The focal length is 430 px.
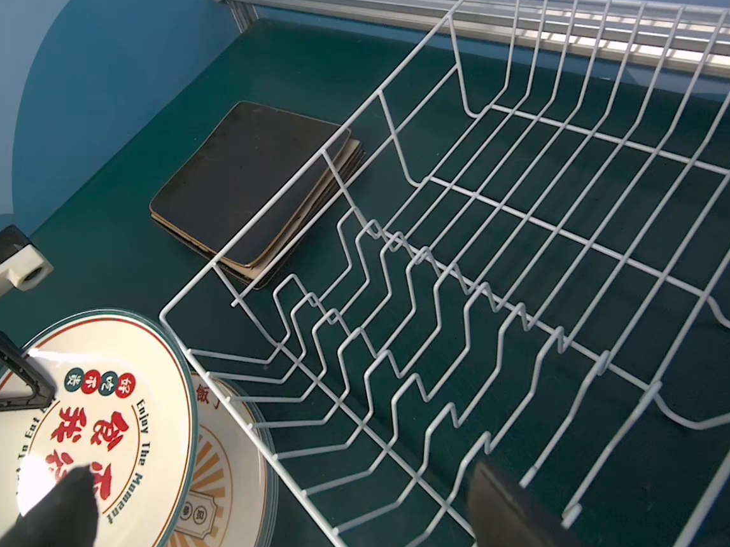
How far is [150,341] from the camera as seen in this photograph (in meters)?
0.29

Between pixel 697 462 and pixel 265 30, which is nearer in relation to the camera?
pixel 697 462

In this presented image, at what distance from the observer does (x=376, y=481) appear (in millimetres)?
356

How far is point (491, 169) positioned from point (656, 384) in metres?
0.22

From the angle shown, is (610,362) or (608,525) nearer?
(608,525)

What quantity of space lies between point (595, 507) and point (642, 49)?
353mm

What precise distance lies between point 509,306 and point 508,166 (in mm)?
149

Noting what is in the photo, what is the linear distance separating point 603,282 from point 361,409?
0.21m

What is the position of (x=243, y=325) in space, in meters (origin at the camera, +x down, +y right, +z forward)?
(0.051, -0.131, 0.443)

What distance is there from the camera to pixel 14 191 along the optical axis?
24.42 inches

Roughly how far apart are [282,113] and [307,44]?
220 mm

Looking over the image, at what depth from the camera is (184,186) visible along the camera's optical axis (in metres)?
0.53

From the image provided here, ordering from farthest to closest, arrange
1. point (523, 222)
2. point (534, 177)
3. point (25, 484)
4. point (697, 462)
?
point (534, 177)
point (523, 222)
point (697, 462)
point (25, 484)

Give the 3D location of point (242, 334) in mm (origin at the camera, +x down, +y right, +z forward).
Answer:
(59, -130, 436)

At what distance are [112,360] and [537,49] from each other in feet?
1.60

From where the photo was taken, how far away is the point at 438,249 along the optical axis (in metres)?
0.43

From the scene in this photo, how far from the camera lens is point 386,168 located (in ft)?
1.67

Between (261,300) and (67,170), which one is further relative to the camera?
(67,170)

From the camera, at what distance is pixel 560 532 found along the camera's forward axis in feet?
0.26

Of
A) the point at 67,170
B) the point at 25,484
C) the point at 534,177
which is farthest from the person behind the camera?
the point at 67,170

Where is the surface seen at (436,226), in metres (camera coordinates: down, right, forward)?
(-0.044, 0.064, 0.444)

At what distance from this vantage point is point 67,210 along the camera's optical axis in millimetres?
626

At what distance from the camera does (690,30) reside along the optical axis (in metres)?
0.41
